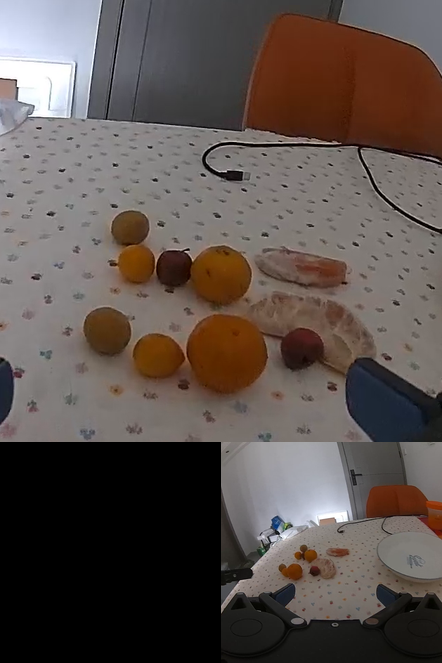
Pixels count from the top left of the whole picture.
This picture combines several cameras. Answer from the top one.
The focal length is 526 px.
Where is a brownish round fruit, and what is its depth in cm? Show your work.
Pixel: (107, 329)
Edges: (82, 331), (131, 331)
Size in pixels = 131 - 82 = 49 px
Real size: about 2.7 cm
Depth = focal length * real size / size in pixels = 526 * 2.7 / 49 = 29.0 cm
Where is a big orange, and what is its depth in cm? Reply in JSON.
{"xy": [226, 352], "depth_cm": 26.8}
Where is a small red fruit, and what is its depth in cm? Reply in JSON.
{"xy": [301, 347], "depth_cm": 30.0}
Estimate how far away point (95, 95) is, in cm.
182.1
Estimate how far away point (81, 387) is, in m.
0.266
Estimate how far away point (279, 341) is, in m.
0.326
